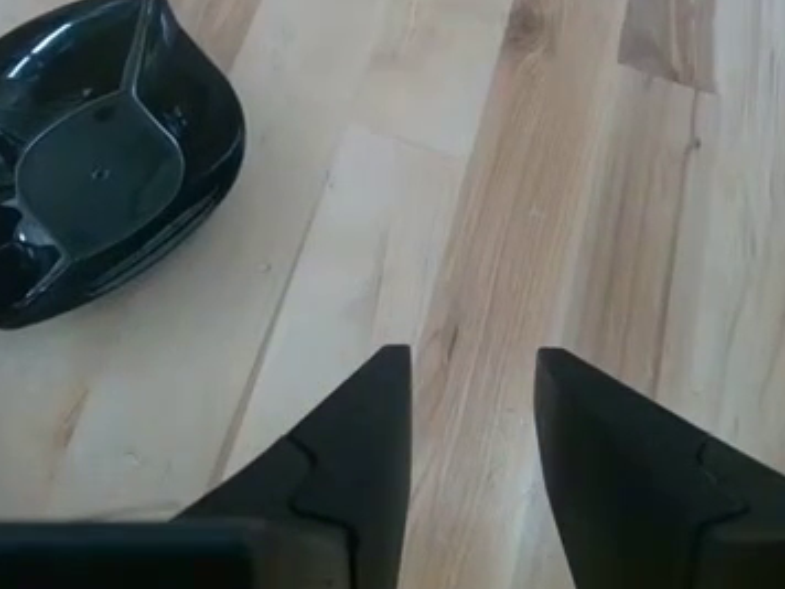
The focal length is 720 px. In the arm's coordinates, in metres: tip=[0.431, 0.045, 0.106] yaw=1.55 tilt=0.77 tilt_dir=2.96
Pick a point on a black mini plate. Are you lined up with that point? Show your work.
Black mini plate: at (76, 157)
Spot straight below the gripper: (384, 463)
Offset right in the picture: about -0.098 m
Offset up in the picture: about 0.088 m
Picture right, in the arm's axes = (cos(yaw), sin(yaw)) = (cos(1.55), sin(1.55)) = (0.021, 1.000)
Picture up, in the arm's axes = (-sin(yaw), cos(yaw)) = (-1.000, 0.021)
Move = offset right * picture right + offset up * picture up = -0.098 * (0.021, 1.000) + 0.088 * (-1.000, 0.021) = (-0.090, -0.096) m
New position = tip + move = (0.431, 0.045) + (-0.090, -0.096) = (0.341, -0.051) m
Distance to move = sqrt((-0.090)^2 + (-0.096)^2) = 0.132 m
Lined up (within 0.02 m)? 0.132 >= 0.02, so no
